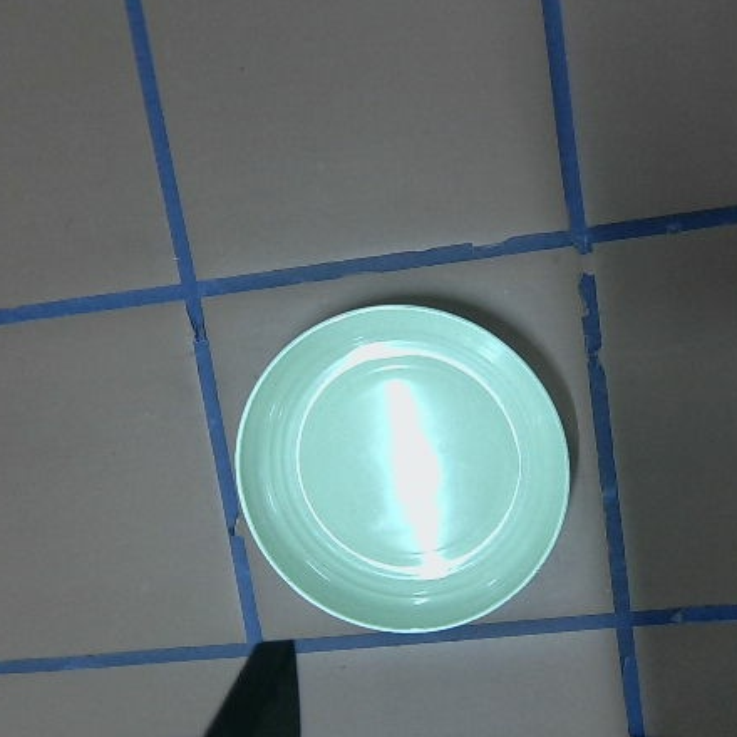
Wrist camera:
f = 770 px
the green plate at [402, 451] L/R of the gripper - Left.
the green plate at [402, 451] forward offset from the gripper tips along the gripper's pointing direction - 0.323 metres.
